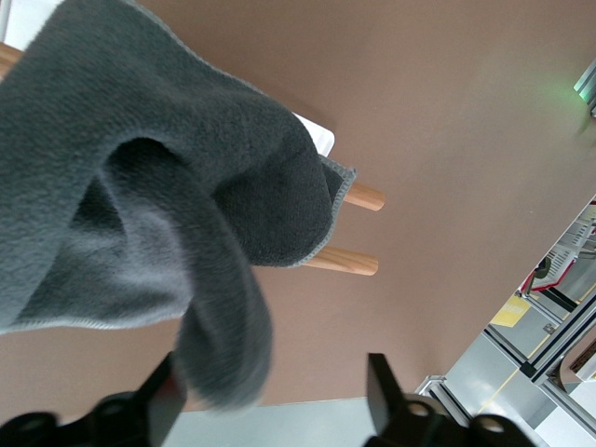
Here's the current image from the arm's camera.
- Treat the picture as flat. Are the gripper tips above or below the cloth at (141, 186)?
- below
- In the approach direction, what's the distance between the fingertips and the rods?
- about 90 millimeters
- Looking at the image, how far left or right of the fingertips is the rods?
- right 50 millimeters
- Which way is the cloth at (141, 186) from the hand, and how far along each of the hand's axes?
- left 36 millimeters; up 79 millimeters; back 52 millimeters
